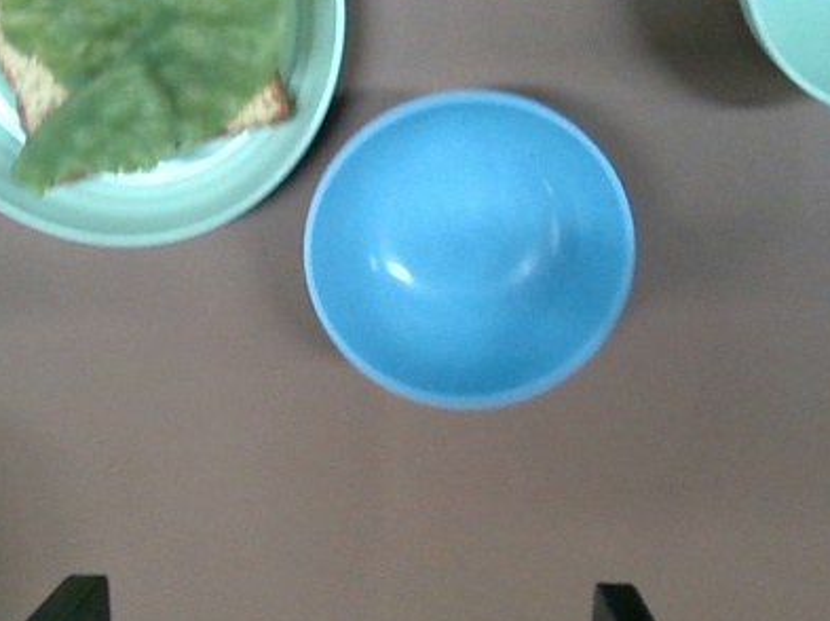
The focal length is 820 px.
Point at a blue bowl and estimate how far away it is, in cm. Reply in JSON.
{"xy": [469, 239], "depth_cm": 37.8}
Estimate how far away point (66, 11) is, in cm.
32.4
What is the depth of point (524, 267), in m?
0.380
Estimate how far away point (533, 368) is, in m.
0.367
